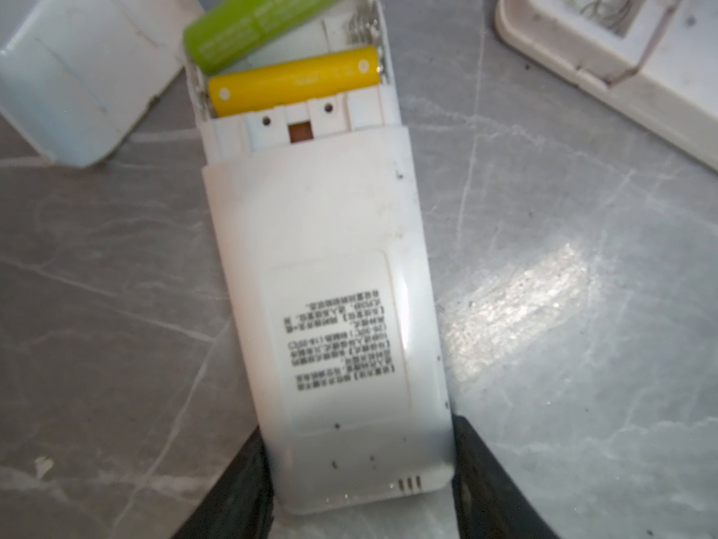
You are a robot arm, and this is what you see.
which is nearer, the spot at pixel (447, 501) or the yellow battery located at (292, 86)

Going with the yellow battery located at (292, 86).

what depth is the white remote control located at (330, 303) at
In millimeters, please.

Roughly 76 mm.

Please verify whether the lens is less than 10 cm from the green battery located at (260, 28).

Yes.

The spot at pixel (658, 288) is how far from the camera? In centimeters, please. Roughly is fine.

That's 9 cm.

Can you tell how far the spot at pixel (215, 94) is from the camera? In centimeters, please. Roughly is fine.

The spot at pixel (215, 94) sits about 7 cm away.

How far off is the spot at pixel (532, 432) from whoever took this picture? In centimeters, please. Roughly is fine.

Close to 10 cm.

